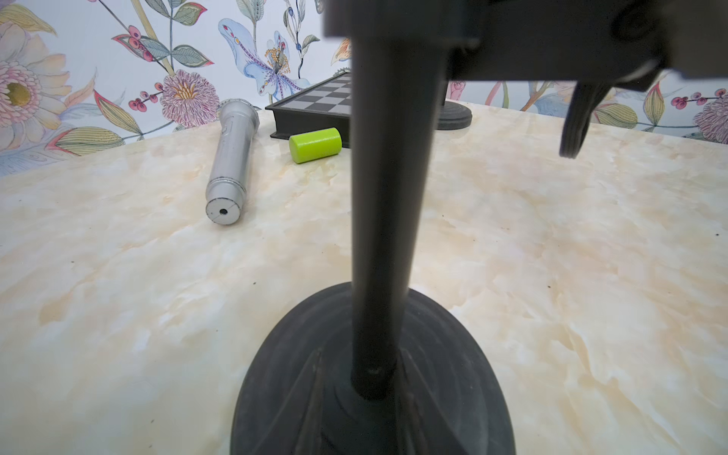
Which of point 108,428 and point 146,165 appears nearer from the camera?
point 108,428

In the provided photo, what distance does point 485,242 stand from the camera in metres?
0.204

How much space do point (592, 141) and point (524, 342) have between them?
0.384 m

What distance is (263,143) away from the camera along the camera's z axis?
1.177 ft

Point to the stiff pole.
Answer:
(387,221)

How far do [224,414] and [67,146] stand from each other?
1.388ft

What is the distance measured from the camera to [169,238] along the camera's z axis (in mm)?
205

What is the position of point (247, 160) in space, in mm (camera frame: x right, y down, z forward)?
(-121, -61, 272)

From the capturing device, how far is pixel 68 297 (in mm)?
161

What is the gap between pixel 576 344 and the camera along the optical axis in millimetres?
141

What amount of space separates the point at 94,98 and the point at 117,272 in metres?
0.307

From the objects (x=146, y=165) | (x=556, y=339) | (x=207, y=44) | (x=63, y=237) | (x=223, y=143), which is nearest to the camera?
(x=556, y=339)

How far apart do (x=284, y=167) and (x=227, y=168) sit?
0.078 m

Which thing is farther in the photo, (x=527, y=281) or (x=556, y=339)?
(x=527, y=281)

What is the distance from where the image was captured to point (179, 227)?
8.51 inches

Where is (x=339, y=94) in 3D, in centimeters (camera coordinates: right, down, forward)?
(-3.6, -19.8, 42.6)

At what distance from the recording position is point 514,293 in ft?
0.547

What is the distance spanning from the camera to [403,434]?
0.256 ft
